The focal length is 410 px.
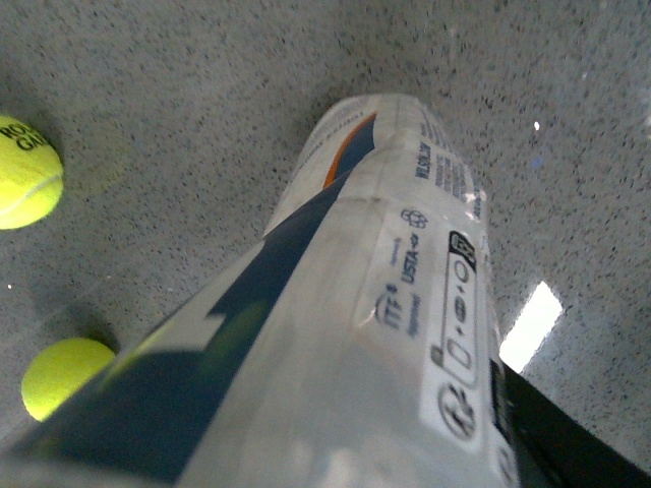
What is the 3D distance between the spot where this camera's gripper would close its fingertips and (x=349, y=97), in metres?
0.156

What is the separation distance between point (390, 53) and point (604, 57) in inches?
3.94

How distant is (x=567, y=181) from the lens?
0.214m

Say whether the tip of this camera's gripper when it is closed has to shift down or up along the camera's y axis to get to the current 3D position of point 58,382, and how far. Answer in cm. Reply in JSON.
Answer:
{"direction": "down", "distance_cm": 7.8}

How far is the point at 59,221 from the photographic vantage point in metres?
0.298

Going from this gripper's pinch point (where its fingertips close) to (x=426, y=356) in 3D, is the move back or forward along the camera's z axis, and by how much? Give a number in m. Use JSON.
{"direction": "back", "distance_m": 0.037}

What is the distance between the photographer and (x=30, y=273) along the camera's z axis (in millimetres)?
327

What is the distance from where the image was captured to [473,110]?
0.209 m

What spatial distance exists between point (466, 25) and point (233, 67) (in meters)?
0.124

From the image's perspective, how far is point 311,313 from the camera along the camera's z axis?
6.6 cm

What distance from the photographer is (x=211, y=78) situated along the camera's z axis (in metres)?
0.231

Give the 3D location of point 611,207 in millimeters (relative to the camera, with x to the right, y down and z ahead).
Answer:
(153, -22, 215)

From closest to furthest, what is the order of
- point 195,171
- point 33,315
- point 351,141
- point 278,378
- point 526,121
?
point 278,378 < point 351,141 < point 526,121 < point 195,171 < point 33,315

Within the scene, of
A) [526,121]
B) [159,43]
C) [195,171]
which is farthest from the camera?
[195,171]

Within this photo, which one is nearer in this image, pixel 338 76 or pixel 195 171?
pixel 338 76

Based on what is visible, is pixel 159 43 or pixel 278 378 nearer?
pixel 278 378

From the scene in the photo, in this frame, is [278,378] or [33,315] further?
[33,315]

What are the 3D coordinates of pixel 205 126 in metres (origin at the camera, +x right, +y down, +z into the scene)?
(-0.072, -0.074, 0.244)

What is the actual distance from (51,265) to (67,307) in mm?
38

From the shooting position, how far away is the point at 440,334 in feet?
0.224

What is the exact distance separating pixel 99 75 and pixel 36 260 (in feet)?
0.542

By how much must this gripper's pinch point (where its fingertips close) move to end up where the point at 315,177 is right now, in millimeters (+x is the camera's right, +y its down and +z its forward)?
(-12, -46, 38)

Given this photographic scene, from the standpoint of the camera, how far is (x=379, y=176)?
0.324 ft

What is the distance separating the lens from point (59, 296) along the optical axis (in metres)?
0.330

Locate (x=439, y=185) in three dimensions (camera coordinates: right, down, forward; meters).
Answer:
(0.029, -0.016, 0.101)

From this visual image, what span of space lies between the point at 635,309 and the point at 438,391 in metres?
0.239

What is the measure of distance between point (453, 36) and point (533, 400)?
0.604ft
